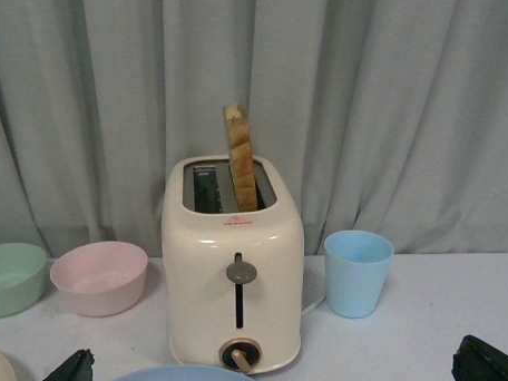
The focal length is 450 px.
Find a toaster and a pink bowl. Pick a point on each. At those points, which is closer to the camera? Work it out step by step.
Toaster: at (233, 263), depth ≈ 36.0 cm
Pink bowl: at (99, 277), depth ≈ 58.9 cm
Depths: 36.0 < 58.9
Closer: toaster
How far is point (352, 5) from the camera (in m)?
0.460
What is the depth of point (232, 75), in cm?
49.1
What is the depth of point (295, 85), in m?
0.480
